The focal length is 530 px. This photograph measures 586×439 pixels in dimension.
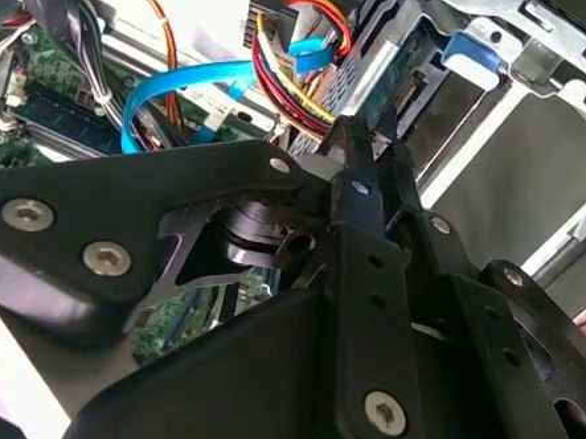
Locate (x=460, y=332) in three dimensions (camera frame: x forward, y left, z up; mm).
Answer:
(90, -29, -19)

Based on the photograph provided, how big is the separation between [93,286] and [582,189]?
0.582 feet

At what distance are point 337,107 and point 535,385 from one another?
0.394 feet

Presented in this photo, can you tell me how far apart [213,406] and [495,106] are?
12.9 cm

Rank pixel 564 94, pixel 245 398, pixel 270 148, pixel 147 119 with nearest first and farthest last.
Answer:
pixel 245 398 < pixel 270 148 < pixel 564 94 < pixel 147 119

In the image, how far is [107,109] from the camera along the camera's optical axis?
0.803 ft

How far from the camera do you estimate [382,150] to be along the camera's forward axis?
0.15 metres

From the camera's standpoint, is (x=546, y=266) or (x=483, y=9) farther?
(x=546, y=266)

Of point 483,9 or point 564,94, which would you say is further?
point 564,94

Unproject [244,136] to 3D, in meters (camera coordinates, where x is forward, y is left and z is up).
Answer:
(0.323, 0.030, 0.051)

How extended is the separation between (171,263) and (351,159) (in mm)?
56

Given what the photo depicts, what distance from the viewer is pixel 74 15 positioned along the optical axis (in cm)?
21.3

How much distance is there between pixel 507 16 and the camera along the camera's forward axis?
125 mm

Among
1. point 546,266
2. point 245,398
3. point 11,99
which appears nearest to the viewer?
point 245,398

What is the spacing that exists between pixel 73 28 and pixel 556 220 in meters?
0.21

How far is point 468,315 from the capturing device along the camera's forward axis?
0.09m

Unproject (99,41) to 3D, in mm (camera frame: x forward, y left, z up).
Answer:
(229, 84, 77)

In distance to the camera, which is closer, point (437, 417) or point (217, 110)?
point (437, 417)

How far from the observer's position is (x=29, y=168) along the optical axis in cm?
7.8

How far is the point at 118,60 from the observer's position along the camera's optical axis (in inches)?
12.12

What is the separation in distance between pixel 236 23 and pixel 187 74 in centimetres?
11.4

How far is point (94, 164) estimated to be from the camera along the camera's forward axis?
8.6cm

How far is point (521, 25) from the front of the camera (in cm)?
12.6
